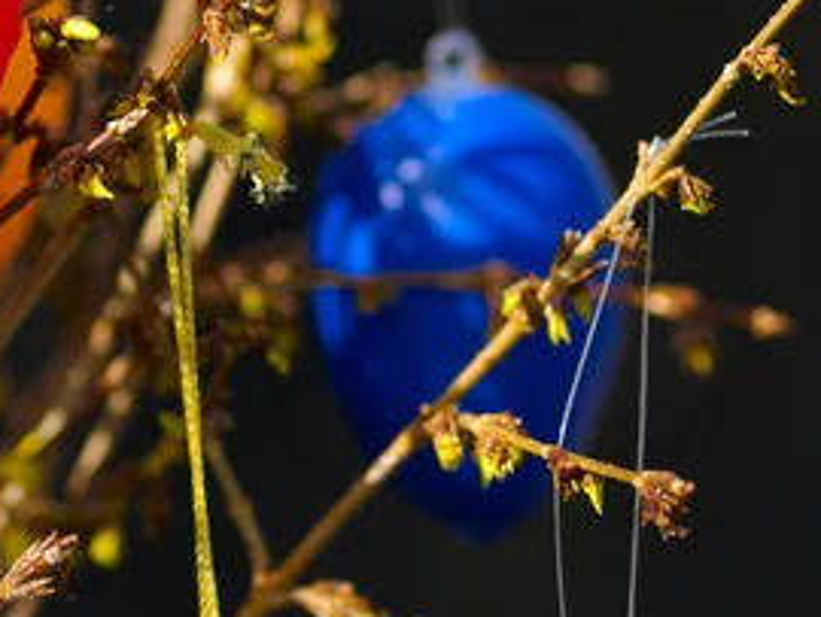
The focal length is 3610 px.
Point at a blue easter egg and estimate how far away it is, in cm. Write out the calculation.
Pixel: (457, 223)
Edges: (439, 41), (463, 533)
Apparent size = √((463 - 439)² + (533 - 41)²) = 493 px
Real size ≈ 7.1 cm
Depth = focal length · real size / apparent size = 3610 · 7.1 / 493 = 52.0 cm
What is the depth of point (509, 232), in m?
0.512
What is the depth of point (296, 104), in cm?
51.3
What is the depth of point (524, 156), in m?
0.520
